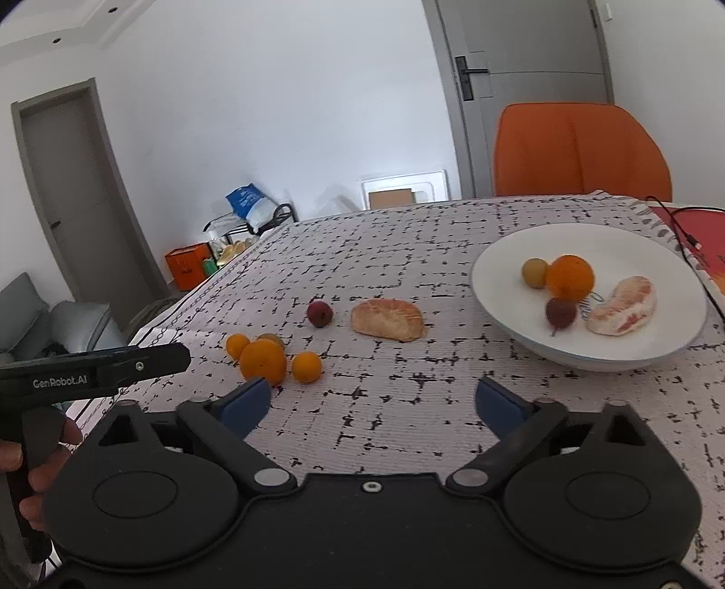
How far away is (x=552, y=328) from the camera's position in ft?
0.781

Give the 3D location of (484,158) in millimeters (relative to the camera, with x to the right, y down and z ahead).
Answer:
(576, -721, 1572)

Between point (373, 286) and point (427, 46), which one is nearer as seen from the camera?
point (373, 286)

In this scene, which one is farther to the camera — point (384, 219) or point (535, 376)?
point (384, 219)

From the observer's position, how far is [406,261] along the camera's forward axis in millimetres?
388

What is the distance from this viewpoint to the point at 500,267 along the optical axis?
0.290 m

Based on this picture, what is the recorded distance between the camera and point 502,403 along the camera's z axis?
0.327 ft

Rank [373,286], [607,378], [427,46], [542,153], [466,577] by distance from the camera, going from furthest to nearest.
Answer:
1. [427,46]
2. [542,153]
3. [373,286]
4. [607,378]
5. [466,577]

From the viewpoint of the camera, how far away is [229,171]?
6.639 ft

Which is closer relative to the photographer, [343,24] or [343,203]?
[343,24]

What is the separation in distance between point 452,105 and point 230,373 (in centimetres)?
165.0

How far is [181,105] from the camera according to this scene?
1794mm

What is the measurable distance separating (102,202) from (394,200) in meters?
2.281

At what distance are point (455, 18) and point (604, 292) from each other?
65.52 inches

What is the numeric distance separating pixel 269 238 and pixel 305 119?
4.767ft

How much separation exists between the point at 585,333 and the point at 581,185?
64.8 cm

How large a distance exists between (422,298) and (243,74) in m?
2.061

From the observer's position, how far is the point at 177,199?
7.335 ft

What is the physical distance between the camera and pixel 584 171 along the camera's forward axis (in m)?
0.669

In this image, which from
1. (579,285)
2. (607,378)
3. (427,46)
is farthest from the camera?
(427,46)

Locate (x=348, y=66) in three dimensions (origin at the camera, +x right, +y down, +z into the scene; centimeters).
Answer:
(-12.7, -123.3, 148.5)

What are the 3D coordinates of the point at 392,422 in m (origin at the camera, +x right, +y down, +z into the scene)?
(0.013, 0.080, 0.210)

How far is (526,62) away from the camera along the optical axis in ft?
4.003
